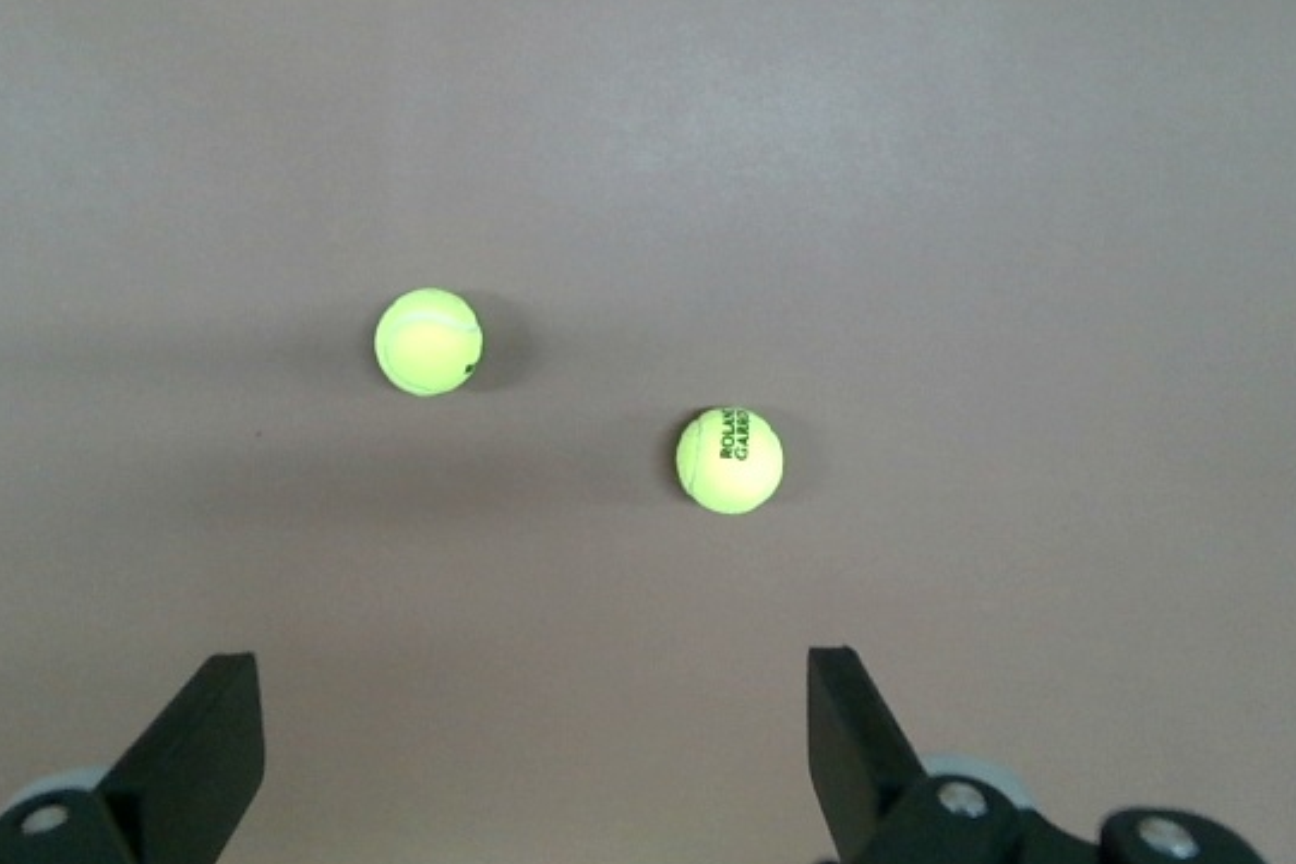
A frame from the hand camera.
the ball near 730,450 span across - 69 millimeters
